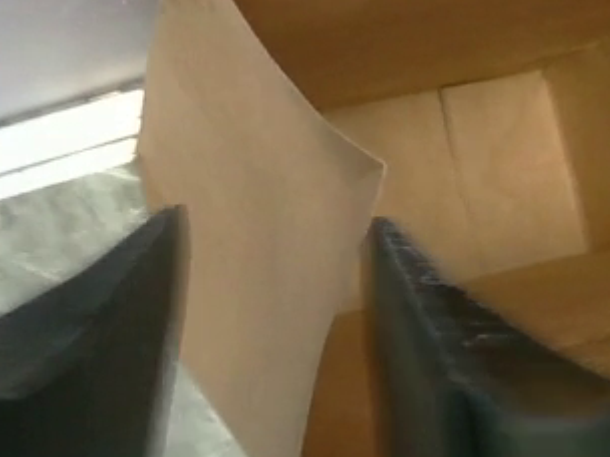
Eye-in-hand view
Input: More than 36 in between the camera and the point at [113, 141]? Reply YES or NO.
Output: NO.
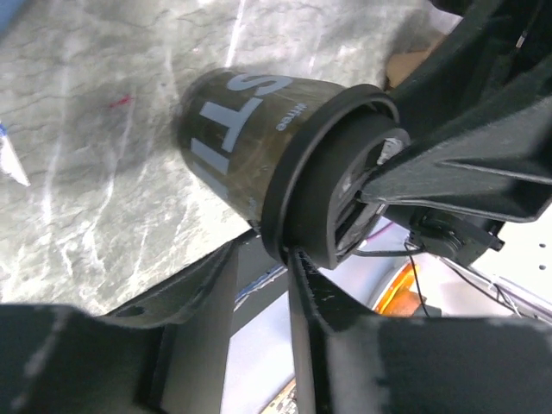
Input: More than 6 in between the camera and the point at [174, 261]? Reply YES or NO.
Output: YES.
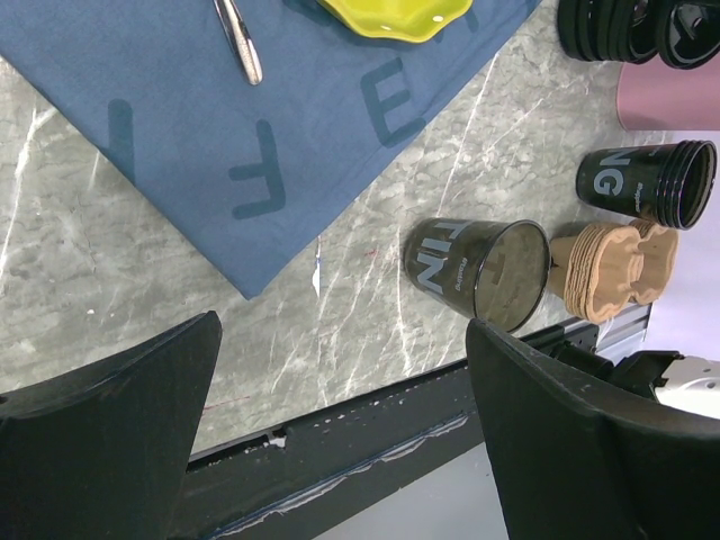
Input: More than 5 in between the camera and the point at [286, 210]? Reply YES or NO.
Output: YES.
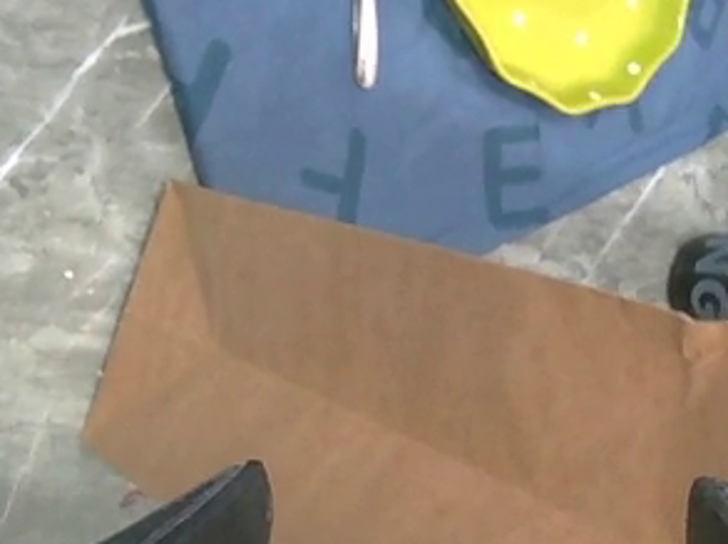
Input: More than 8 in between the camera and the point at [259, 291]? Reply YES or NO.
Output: YES.
